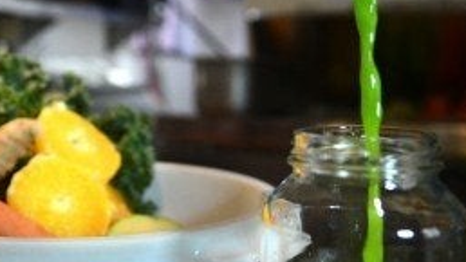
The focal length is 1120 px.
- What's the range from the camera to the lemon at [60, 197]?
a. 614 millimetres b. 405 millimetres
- a.
